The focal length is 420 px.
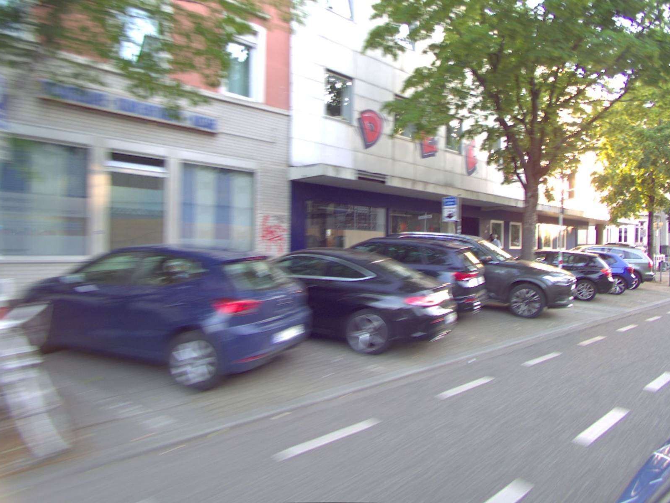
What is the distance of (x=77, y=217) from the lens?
8.77 meters

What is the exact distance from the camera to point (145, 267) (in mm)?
4856

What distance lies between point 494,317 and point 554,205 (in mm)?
13358

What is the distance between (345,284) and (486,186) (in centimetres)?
1468

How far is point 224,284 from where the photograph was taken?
14.3ft

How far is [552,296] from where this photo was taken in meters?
8.93

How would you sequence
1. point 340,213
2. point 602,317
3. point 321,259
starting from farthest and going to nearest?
point 340,213 → point 602,317 → point 321,259

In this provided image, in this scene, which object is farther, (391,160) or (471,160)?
(471,160)

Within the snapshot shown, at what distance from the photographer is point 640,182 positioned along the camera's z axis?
18.8 metres

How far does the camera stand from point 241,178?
36.9 ft

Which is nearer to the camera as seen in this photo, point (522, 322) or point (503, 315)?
point (522, 322)

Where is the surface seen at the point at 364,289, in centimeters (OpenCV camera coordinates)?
(43, 52, 600)

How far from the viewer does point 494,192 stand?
53.4ft

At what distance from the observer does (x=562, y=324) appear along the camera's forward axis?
8476mm

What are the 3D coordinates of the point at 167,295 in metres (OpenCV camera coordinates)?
(-1.80, 0.45, 4.46)

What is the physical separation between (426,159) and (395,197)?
2.28m

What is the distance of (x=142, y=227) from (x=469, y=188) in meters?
11.0

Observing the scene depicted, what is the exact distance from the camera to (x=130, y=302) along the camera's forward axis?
4.62m

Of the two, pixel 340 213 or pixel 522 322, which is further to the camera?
pixel 340 213

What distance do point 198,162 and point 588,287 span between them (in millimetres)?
11576

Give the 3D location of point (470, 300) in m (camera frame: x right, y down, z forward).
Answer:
(2.53, 0.88, 7.75)

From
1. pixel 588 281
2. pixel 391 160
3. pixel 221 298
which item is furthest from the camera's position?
pixel 391 160

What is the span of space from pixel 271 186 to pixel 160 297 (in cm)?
754
